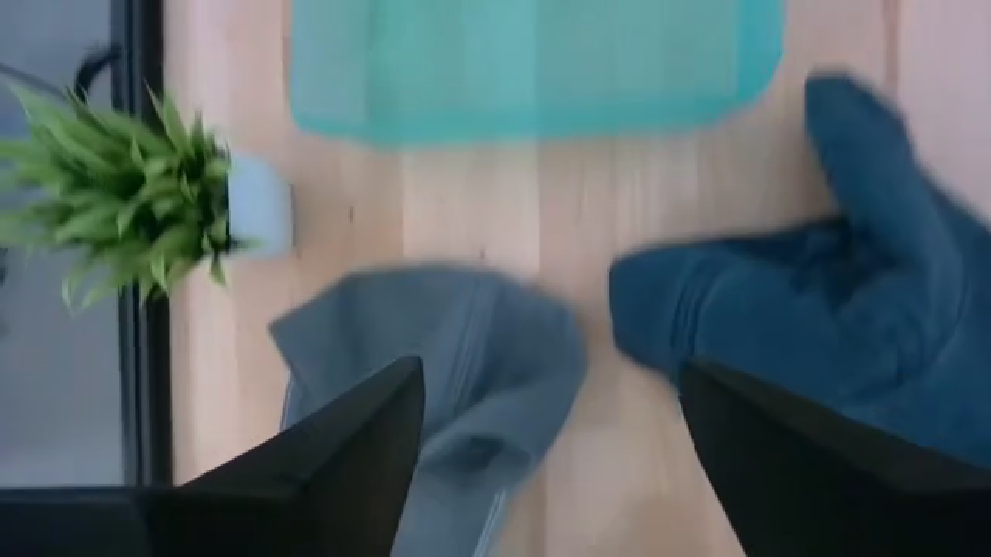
You're trying to reach the dark blue hat at x=805, y=310. Move left or right?
a: left
b: right
=> b
On which side, left or right, of the fingers is the small potted plant at x=133, y=195?
a: left
b: right
=> a
Which way should I jog the tool to line it up with the grey hat at x=449, y=379, left or right?
a: left
b: right
=> a
Up or down in the image to point at the small potted plant at x=133, y=195?
a: up
b: down
=> a
distance from fingertips to the teal bin at x=533, y=62?
a: 0.262 m
b: 0.131 m
=> a
Point the gripper at the grey hat at x=449, y=379: going by the camera picture, up or down?
a: down
b: up
=> a
Tell me how far into the scene the small potted plant at x=133, y=195 sits, measured from the camera.
a: 0.244 m
b: 0.146 m
=> a
How far should the end effector advance along its axis to be level with the grey hat at x=449, y=379?
a: 0.125 m
b: 0.086 m
c: 0.181 m
d: 0.059 m
=> c
